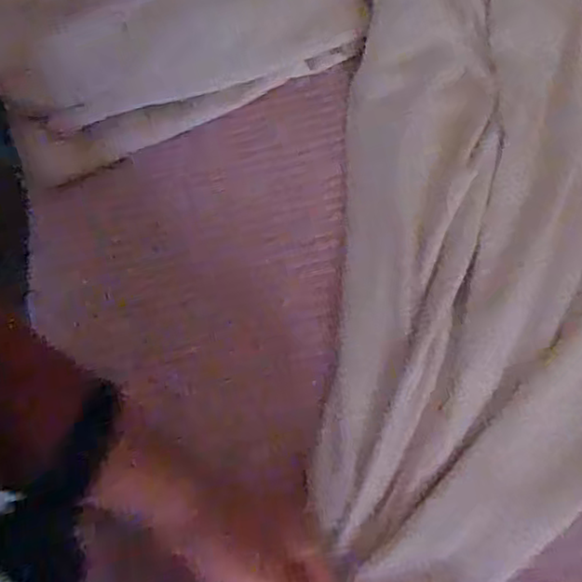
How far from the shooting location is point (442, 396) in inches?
19.36

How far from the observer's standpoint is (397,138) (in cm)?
54.5

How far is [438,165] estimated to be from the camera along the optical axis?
525mm

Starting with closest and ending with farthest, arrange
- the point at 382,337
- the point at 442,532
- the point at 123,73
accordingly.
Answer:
the point at 442,532 → the point at 382,337 → the point at 123,73

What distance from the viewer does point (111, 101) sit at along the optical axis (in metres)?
0.56

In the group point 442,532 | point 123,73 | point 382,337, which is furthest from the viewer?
point 123,73

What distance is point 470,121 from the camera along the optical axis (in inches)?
20.66

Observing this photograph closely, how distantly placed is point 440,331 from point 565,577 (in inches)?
6.61

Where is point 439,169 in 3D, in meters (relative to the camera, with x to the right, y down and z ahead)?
(0.115, -0.095, 0.524)

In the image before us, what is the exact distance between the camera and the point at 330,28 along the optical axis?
0.58 meters

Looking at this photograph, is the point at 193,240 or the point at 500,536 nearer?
the point at 500,536

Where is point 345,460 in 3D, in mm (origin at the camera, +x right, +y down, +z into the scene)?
(36, 110, 487)

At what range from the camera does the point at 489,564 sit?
0.47 m

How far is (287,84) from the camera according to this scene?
1.902ft

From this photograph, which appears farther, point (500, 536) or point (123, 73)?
point (123, 73)

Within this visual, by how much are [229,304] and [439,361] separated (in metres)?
0.16

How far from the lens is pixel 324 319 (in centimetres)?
53.2

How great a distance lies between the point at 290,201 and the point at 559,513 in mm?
287

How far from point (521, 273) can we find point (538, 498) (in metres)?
0.15

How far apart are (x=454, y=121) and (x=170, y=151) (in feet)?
0.77

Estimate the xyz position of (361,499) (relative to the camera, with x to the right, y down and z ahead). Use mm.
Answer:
(45, 131, 475)

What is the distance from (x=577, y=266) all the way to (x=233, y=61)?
1.063 ft

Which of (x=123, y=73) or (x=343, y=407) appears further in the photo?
(x=123, y=73)
